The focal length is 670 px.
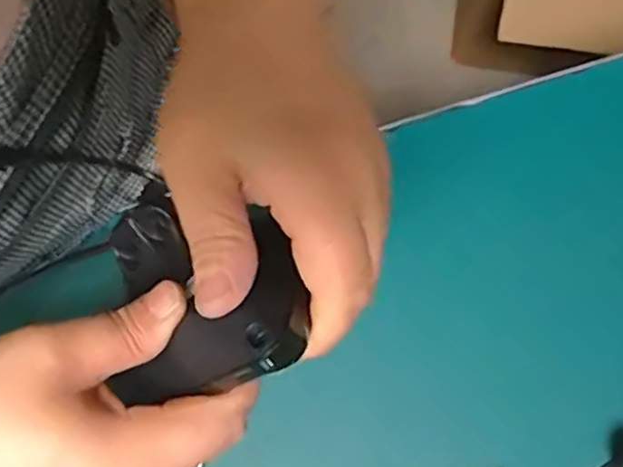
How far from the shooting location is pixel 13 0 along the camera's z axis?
249mm

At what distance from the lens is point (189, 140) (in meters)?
0.239

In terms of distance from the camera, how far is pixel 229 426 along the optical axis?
236 mm

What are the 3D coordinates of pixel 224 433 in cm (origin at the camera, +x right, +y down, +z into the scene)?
(-3.2, 7.2, 23.5)

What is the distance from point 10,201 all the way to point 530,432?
386 millimetres

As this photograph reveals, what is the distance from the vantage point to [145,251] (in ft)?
1.001

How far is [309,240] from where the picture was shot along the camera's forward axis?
22.7 centimetres

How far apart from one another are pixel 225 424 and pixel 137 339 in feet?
0.148

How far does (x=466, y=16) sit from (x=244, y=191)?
34.67 inches

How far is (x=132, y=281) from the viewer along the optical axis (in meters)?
0.310

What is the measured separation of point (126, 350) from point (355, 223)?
95mm

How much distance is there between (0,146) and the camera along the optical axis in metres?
0.310

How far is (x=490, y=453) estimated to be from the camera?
48.2 cm

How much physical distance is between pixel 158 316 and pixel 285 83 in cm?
9.7

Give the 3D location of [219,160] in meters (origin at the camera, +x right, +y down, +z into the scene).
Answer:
(-0.032, -0.025, 0.233)

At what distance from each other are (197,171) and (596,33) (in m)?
0.824

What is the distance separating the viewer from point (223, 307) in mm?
229

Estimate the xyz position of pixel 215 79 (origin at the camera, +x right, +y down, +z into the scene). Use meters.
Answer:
(-0.034, -0.054, 0.241)
